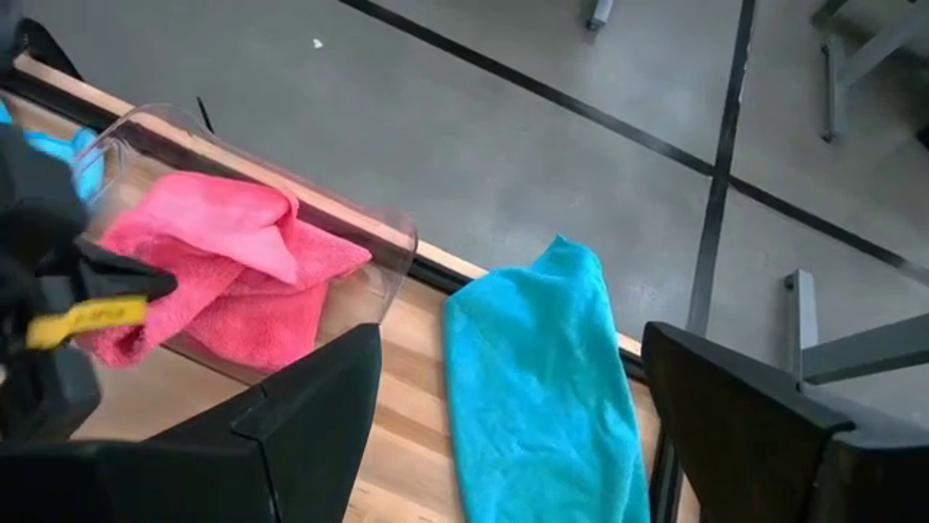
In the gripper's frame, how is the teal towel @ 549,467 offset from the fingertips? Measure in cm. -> Go 5.8 cm to the right, 26.6 cm down and 23.7 cm forward.
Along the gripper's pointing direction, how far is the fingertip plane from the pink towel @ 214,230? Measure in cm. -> About 28.3 cm along the axis.
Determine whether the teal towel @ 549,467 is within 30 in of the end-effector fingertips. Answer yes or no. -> Yes.
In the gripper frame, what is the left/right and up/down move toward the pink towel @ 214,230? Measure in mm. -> In the gripper's frame, pointing the fingers straight at the pink towel @ 214,230 calls for a shift of 229 mm to the left and 58 mm down.
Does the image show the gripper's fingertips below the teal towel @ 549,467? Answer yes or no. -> No.
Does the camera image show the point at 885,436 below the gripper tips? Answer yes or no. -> Yes.
